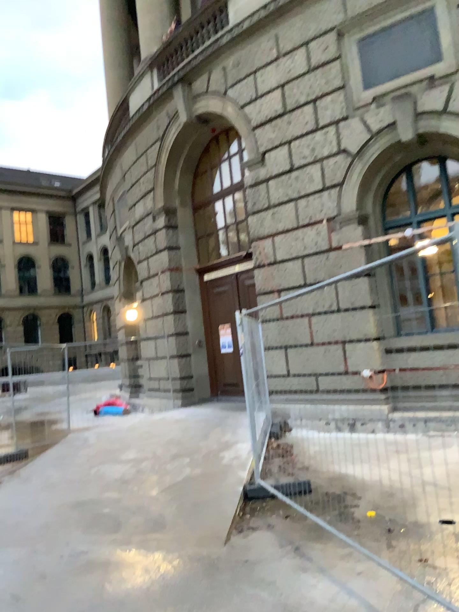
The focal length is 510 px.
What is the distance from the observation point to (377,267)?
2.94 meters

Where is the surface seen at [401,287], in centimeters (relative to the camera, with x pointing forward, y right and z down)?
(279, 95, -7)

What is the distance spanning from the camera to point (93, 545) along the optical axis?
410cm

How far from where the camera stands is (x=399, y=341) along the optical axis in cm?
277

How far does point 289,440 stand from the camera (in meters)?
4.57

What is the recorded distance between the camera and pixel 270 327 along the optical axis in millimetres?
4852

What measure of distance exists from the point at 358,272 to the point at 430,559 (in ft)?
5.87

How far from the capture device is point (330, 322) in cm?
363

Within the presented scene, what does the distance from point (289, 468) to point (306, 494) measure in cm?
37

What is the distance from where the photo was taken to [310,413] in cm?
401

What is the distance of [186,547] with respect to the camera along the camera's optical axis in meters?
3.96

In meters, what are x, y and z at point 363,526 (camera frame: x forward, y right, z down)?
(3.28, 0.87, 1.46)

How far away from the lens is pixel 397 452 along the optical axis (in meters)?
2.93

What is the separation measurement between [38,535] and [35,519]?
1.29 feet

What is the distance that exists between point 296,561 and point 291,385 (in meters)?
1.37

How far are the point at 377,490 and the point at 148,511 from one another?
2481mm

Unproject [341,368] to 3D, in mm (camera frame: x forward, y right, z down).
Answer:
(3467, 774, 470)
